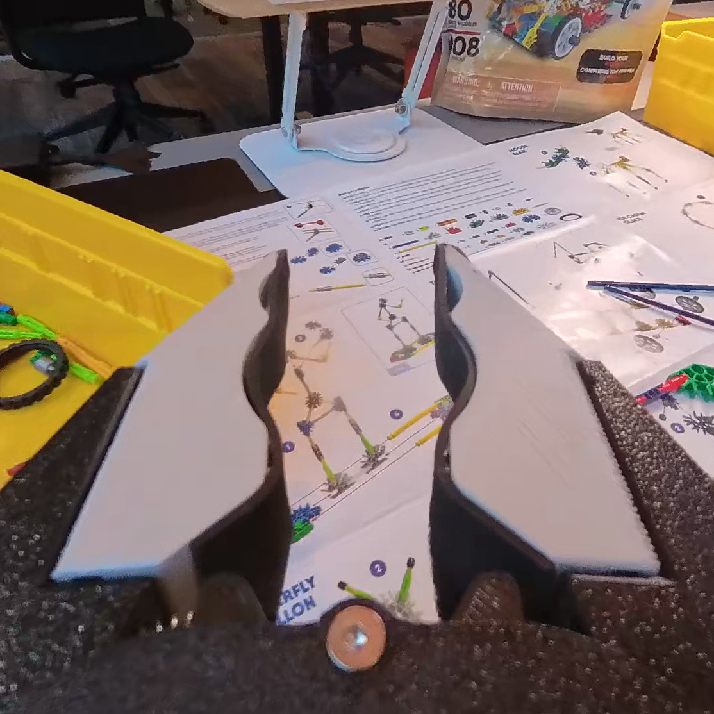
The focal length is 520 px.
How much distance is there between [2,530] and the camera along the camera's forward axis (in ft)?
0.229

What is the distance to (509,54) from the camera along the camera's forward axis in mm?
534

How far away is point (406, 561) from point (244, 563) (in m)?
0.168

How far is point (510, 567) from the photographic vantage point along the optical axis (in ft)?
0.227

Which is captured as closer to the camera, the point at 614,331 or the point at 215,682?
the point at 215,682

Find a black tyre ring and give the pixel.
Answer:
(23, 375)

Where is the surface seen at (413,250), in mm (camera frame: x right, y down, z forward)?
(45, -83, 391)

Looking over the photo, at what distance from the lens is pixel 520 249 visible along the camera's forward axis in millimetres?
389

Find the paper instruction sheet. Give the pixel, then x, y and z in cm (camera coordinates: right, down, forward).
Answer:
[522,229], at (13.8, -10.6, 41.2)

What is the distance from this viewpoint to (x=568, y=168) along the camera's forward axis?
0.477 m

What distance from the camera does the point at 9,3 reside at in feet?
5.415

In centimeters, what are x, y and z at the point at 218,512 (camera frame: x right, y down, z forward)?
(-1.8, 2.0, 7.1)

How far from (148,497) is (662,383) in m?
0.302

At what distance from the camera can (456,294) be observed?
0.115 m

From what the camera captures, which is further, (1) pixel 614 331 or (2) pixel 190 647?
(1) pixel 614 331

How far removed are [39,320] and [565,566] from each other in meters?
0.342

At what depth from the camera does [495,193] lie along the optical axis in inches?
17.71

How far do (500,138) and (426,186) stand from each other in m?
0.153
